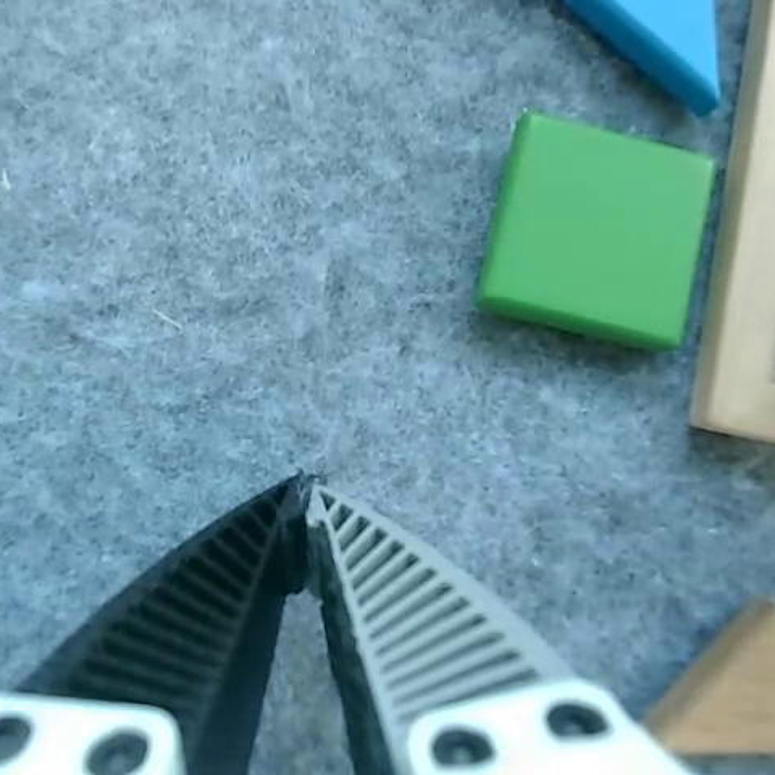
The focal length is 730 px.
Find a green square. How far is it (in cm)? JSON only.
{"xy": [601, 213], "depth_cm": 12.6}
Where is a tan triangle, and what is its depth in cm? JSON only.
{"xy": [766, 693], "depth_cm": 12.0}
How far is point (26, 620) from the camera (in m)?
0.131
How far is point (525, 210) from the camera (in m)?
0.126
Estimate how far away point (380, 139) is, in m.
0.137
